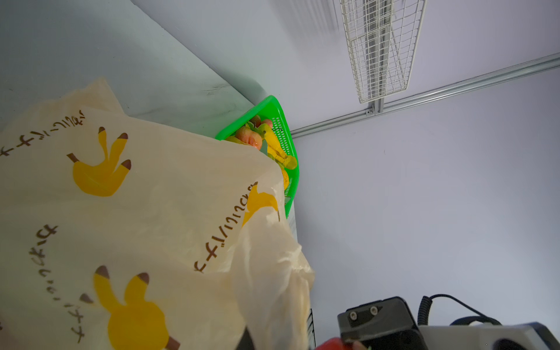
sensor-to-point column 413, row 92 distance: 724 mm
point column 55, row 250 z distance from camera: 153 mm
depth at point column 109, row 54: 284 mm
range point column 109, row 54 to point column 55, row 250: 262 mm
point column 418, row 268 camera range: 691 mm
